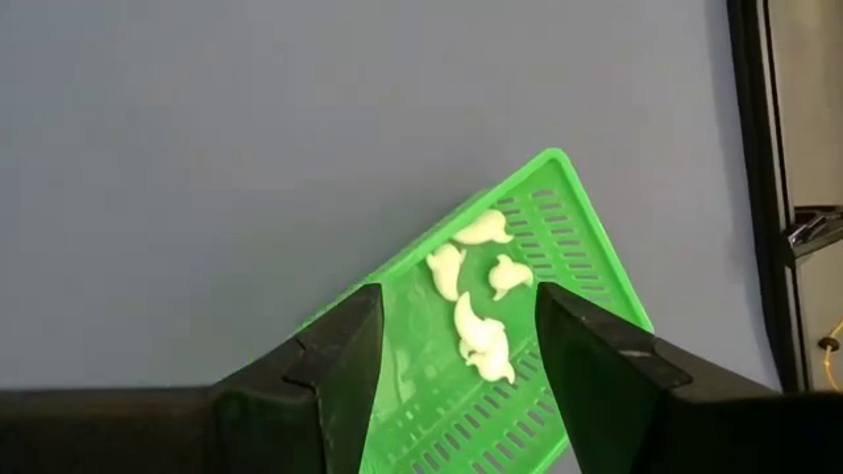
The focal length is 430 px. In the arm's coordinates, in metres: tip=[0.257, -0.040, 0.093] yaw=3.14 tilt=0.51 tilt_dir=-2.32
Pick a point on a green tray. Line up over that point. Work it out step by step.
Green tray: at (455, 423)
Spot straight below the gripper: (361, 276)
Error right in the picture ~ 0.047 m
Error up in the picture ~ -0.075 m
Picture right, in the arm's axes = (cos(yaw), sin(yaw)) = (cos(3.14), sin(3.14)) = (-1.000, 0.002)
Picture up, in the arm's axes = (-sin(yaw), cos(yaw)) = (-0.002, -1.000)
Move = error right * picture right + error up * picture up = 0.047 * (-1.000, 0.002) + (-0.075) * (-0.002, -1.000) = (-0.047, 0.075) m
Target = tip + move = (0.257, -0.040) + (-0.047, 0.075) = (0.210, 0.035) m
Length of the move = sqrt((-0.047)**2 + 0.075**2) = 0.089 m
Lined up to begin with (within 0.02 m)? 0.089 >= 0.02, so no
